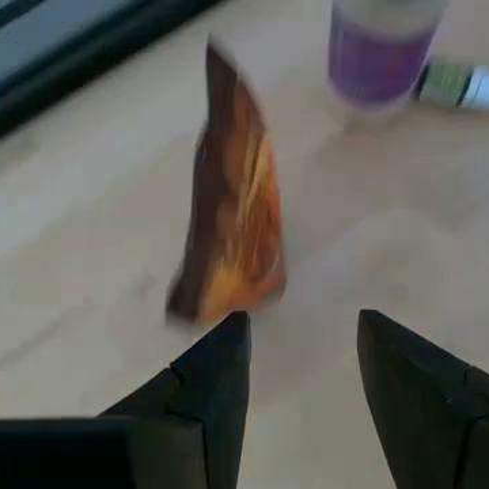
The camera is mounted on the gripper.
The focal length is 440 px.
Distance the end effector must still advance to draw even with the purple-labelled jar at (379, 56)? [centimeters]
10.4 centimeters from the fingertips.
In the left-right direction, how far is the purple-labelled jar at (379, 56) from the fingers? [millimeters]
40 millimeters to the right, roughly.
